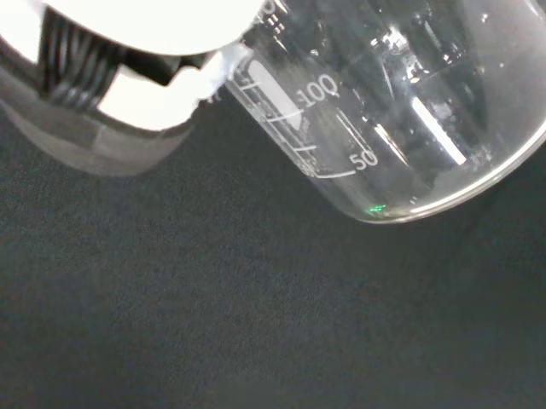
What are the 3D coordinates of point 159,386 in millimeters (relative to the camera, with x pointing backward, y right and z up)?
(-312, -69, -108)

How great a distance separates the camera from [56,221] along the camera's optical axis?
0.848ft

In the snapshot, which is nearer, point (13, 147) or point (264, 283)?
point (13, 147)

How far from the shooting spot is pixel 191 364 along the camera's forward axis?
313 mm

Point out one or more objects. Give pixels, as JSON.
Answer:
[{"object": "held beaker", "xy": [402, 111]}]

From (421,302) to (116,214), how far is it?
20.8 cm

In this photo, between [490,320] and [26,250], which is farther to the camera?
[490,320]

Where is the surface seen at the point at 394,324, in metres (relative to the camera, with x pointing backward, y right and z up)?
(-0.352, 0.080, -0.080)

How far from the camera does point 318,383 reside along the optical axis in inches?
13.77

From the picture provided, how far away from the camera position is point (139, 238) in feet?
0.900

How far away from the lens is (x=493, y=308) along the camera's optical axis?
380 millimetres

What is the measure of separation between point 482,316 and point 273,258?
0.175 meters

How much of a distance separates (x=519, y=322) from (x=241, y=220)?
9.55 inches

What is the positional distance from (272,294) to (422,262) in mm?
103

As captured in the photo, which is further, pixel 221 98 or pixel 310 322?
pixel 310 322

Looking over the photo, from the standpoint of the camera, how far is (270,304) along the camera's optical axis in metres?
0.314

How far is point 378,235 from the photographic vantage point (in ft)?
1.049

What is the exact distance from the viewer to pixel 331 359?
13.59 inches
